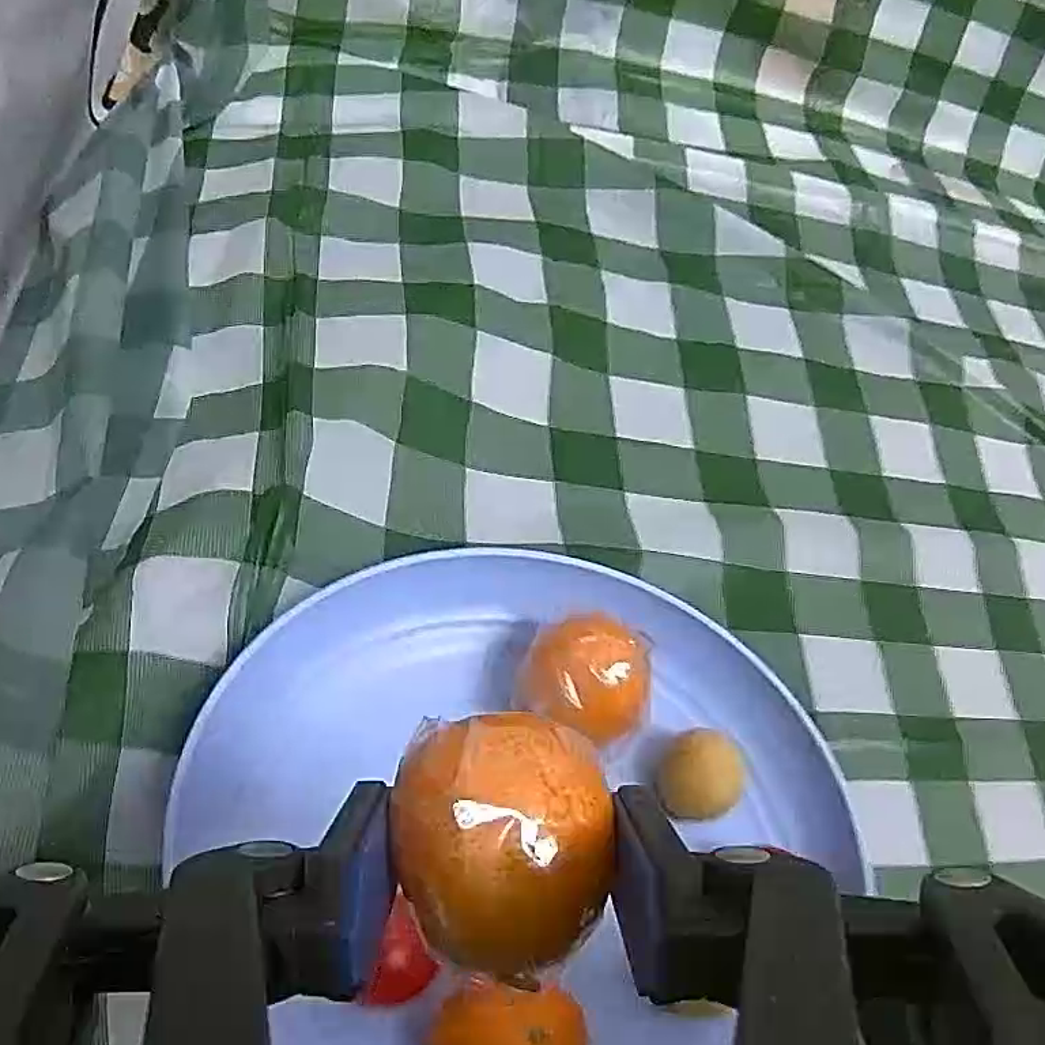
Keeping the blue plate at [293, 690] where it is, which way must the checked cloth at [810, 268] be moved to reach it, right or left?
left
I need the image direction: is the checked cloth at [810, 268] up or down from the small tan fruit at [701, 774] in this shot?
up
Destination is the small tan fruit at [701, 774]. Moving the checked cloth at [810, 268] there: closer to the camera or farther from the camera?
closer
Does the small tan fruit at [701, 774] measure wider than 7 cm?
no
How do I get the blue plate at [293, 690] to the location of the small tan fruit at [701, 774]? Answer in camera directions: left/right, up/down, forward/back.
right by 11.7 cm / down by 2.7 cm / forward by 1.5 cm
